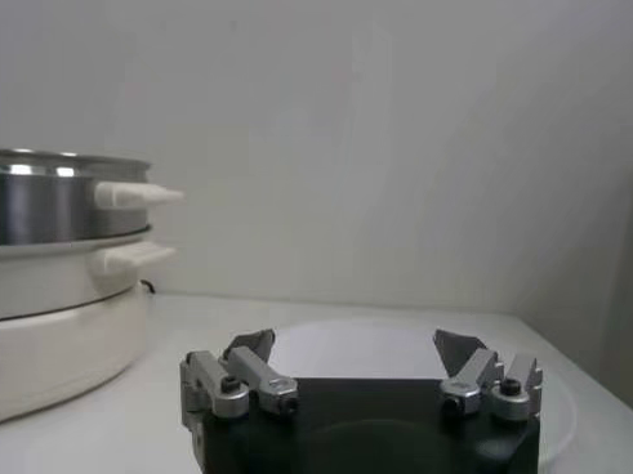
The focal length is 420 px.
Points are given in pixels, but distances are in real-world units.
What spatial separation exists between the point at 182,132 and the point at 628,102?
75.3cm

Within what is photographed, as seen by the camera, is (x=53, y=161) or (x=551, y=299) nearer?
(x=53, y=161)

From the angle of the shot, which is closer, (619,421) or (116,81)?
(619,421)

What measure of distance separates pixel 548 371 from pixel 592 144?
41.7 centimetres

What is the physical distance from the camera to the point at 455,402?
14.3 cm

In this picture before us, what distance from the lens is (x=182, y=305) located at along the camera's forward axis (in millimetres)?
706

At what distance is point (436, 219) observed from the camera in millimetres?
724

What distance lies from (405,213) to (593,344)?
422 millimetres

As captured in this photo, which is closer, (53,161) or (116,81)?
(53,161)

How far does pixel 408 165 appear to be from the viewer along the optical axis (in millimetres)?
715

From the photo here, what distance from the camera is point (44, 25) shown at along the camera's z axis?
2.402 ft

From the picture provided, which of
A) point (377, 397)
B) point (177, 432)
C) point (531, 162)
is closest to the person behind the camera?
point (377, 397)

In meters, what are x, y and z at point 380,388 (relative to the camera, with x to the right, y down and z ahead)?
(0.025, 0.058, 0.160)

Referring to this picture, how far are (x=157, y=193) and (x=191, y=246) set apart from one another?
14.08 inches

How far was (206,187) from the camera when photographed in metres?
0.746

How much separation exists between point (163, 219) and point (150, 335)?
0.843ft

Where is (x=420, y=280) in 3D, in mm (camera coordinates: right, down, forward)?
(186, 76, 740)

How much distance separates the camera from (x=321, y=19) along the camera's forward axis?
0.694m

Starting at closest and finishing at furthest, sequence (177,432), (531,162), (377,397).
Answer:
(377,397) < (177,432) < (531,162)

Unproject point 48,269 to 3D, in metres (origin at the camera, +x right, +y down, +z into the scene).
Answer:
(-0.227, 0.028, 0.367)

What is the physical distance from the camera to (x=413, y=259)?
0.736m

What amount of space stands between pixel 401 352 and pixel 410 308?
0.226 meters

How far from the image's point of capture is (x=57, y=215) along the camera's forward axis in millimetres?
364
